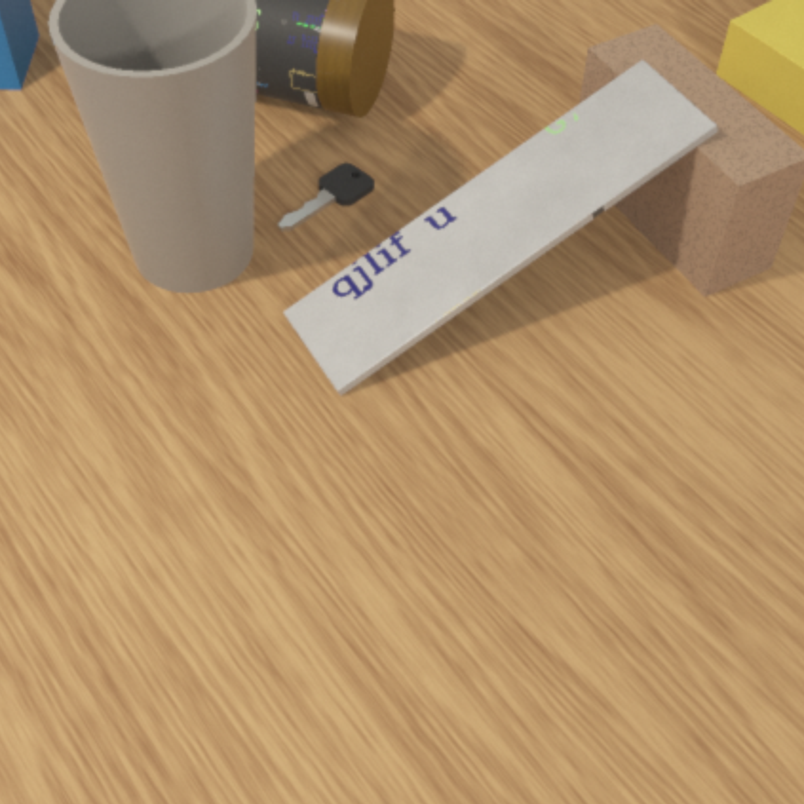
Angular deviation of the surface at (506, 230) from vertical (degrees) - 69°
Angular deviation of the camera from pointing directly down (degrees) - 39°
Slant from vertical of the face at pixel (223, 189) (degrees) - 6°
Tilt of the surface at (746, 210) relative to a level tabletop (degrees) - 90°
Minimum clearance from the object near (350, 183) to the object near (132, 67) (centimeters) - 1.1 centimeters
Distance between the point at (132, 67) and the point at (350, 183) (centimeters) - 10.4 centimeters
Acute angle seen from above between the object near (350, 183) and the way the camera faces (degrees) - 44°
